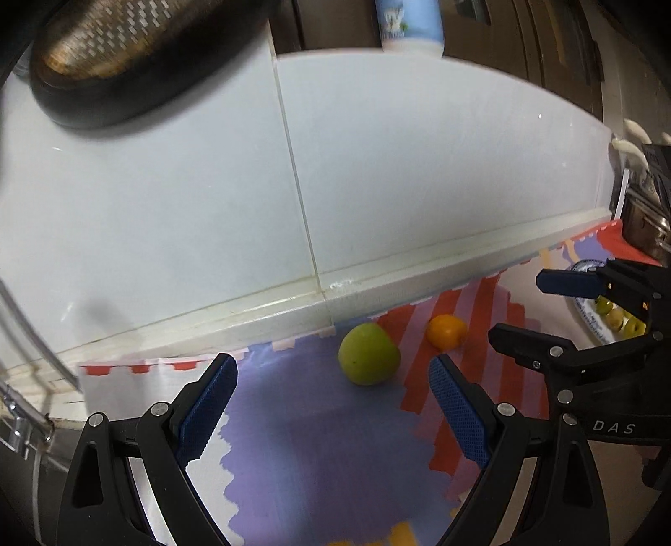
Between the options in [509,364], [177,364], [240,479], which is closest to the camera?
[240,479]

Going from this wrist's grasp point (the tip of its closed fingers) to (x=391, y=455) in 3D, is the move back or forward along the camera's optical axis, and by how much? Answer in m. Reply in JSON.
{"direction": "forward", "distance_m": 0.019}

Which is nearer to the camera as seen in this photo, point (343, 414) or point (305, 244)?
point (343, 414)

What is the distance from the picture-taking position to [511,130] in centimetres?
18.4

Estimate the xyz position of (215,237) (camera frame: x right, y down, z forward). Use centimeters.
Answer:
(-9.1, -3.7, 18.4)

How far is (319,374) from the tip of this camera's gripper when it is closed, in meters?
0.09

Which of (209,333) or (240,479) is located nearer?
(240,479)

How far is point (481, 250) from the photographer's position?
25.3 centimetres

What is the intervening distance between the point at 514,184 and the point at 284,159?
0.25 m

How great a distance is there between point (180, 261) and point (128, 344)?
0.13 meters

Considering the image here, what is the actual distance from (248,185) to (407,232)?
5.71 inches

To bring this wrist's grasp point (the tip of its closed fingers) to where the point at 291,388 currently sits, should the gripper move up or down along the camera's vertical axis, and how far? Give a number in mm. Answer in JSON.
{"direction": "down", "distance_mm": 53}

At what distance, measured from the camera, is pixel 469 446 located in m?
0.07

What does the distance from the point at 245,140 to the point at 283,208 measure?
0.196 feet

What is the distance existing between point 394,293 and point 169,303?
0.21 metres

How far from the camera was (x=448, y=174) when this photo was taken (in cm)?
20.2

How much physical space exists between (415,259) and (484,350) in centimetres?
11.1

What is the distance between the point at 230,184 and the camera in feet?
0.54

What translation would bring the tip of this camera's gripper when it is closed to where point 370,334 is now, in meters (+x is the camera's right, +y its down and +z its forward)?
(0.029, 0.002, 0.055)

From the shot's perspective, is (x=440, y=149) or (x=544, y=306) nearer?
(x=440, y=149)

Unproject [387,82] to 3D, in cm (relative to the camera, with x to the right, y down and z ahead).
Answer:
(4.1, -15.1, 14.5)

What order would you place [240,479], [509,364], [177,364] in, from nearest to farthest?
[240,479]
[509,364]
[177,364]

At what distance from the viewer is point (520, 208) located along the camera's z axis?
0.810 ft

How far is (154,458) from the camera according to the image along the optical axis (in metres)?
0.04

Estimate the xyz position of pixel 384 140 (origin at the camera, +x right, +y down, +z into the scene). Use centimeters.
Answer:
(4.0, -11.1, 17.3)

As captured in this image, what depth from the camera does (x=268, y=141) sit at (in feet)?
0.51

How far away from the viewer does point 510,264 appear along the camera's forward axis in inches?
10.63
